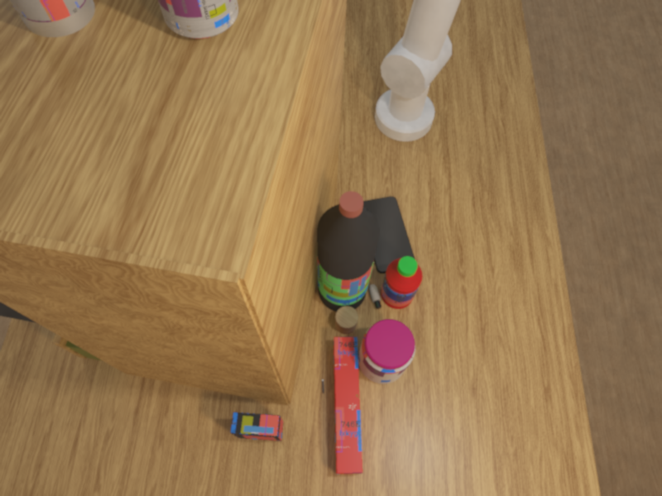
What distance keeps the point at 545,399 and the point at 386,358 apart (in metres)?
0.302

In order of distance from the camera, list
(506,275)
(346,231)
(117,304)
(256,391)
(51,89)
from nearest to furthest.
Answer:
1. (51,89)
2. (117,304)
3. (346,231)
4. (256,391)
5. (506,275)

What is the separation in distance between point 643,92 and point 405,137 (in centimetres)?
193.8

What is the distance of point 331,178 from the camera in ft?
2.785

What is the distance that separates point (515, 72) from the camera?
3.752 ft

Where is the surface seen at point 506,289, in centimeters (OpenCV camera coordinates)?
(31.9, 7.6, 91.4)

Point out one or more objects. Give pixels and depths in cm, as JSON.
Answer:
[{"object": "cylinder", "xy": [346, 320], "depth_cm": 84.2}, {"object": "phone", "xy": [390, 232], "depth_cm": 95.1}, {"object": "jar", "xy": [386, 350], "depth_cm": 74.5}, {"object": "box", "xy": [347, 406], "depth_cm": 77.8}]

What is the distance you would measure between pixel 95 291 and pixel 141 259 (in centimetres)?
10.5

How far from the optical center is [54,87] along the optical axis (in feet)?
1.297

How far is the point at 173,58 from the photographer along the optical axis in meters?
0.411

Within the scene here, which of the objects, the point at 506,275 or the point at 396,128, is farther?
the point at 396,128

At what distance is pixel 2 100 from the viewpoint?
15.30 inches

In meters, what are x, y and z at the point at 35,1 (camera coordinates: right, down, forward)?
(-0.229, -0.191, 0.387)

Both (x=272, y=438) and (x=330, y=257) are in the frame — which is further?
(x=272, y=438)

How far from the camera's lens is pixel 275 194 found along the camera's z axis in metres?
0.383

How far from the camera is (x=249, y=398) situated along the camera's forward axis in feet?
2.703

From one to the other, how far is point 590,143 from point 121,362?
2.186 m

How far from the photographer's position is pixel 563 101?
233.2cm
